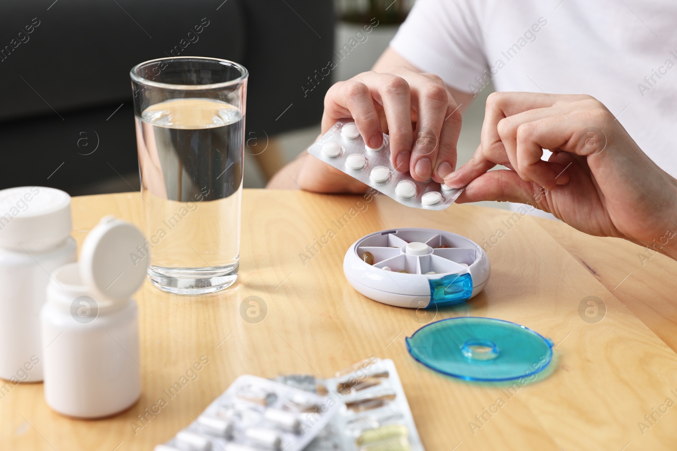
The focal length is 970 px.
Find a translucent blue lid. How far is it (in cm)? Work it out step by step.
Location: (480, 349)
Edge pixels: (407, 343), (551, 354)
Apparent size = √((551 − 407)² + (354 − 343)²) = 144 px
Actual size ≈ 7.9 cm
Depth = focal length × actual size / apparent size = 970 × 7.9 / 144 = 53.2 cm
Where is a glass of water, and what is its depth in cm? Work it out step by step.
Location: (191, 168)
Edge pixels: (188, 57), (194, 294)
Apparent size = √((194 − 188)² + (294 − 57)²) = 237 px
Actual size ≈ 14.1 cm
Depth = focal length × actual size / apparent size = 970 × 14.1 / 237 = 57.7 cm
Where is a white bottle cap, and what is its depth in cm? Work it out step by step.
Location: (114, 259)
Edge pixels: (112, 299), (116, 217)
Apparent size = √((116 − 112)² + (299 − 217)²) = 82 px
Actual size ≈ 3.8 cm
Depth = focal length × actual size / apparent size = 970 × 3.8 / 82 = 45.0 cm
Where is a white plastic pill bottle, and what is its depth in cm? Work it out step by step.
Location: (95, 324)
Edge pixels: (81, 416), (111, 216)
Apparent size = √((111 − 81)² + (416 − 216)²) = 202 px
Actual size ≈ 9.5 cm
Depth = focal length × actual size / apparent size = 970 × 9.5 / 202 = 45.6 cm
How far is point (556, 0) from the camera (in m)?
0.841
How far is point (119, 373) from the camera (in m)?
0.462
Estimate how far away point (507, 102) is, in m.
0.609
